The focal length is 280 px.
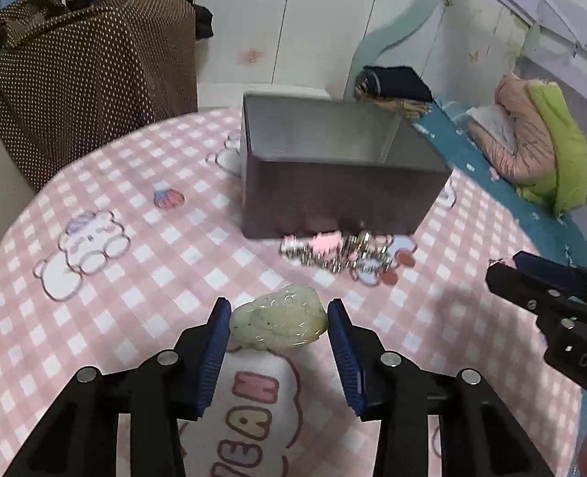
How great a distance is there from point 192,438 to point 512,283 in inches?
7.21

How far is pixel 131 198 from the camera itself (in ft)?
0.642

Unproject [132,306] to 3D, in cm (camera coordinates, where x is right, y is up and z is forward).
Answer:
(-9.5, -4.1, 14.2)

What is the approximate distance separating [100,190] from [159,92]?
48.6 cm

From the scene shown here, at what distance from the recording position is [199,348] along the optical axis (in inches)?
3.06

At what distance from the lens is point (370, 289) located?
0.180 m

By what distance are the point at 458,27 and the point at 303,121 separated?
1.556 m

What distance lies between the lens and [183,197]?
20.5 cm

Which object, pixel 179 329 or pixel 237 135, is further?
pixel 237 135

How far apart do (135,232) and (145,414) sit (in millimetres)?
156

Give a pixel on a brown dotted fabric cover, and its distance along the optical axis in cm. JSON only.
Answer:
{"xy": [96, 78], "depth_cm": 39.7}

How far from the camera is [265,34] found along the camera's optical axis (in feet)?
3.287

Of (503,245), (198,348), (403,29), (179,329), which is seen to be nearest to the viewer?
(198,348)

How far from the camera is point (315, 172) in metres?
0.154

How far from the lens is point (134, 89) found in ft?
1.437

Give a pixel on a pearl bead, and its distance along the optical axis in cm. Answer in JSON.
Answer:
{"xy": [338, 254], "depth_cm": 19.3}

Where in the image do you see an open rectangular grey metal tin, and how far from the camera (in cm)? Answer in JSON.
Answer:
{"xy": [338, 197], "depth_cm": 17.3}

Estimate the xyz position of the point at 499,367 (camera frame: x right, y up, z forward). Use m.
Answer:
(0.154, -0.096, 0.150)

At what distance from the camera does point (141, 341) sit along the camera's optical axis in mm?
131

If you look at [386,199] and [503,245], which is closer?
[386,199]
